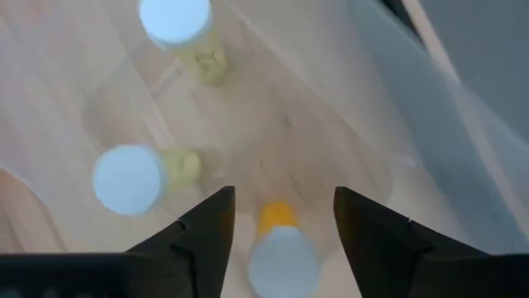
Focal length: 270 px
Operator: If only the left half of the picture were kept, would the bottle located at (177, 20) be cropped out?
Robot: No.
Operator: Suppose you tipped the photo onto its side so its top edge faced right. Which of the white cap located at (129, 178) or the bottle located at (177, 20) would sit nearer the right edge?
Robot: The bottle.
Operator: Moving the white cap located at (129, 178) the greatest distance sideways to touch a side border, which border, right or left, would it touch?
Robot: Right.
